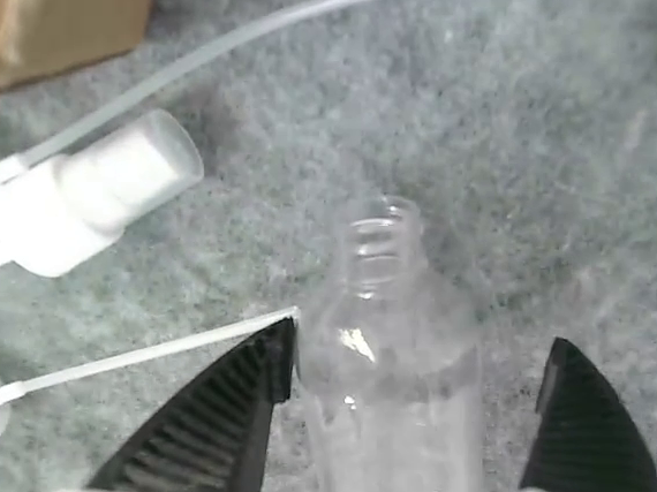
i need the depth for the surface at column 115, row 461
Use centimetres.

8.6

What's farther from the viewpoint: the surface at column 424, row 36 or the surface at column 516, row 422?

surface at column 516, row 422

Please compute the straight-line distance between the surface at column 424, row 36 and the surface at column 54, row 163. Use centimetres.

8.7

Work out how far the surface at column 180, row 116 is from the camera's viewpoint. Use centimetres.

12.4

